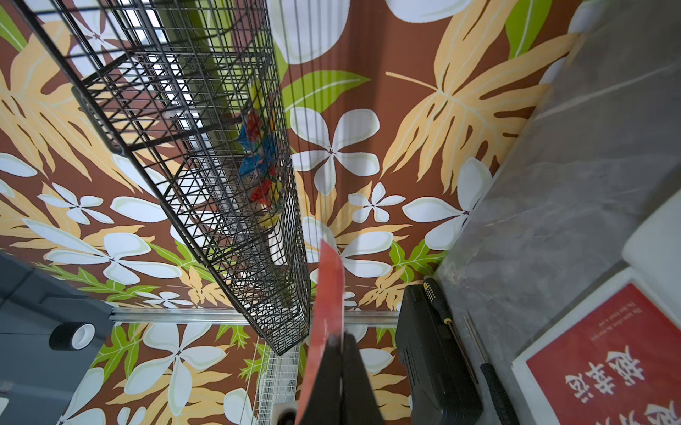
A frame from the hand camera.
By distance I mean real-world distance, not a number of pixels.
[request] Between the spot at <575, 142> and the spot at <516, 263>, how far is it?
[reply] 0.138 m
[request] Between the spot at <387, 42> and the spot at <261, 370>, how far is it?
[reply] 0.792 m
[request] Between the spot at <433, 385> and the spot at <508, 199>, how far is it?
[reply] 0.288 m
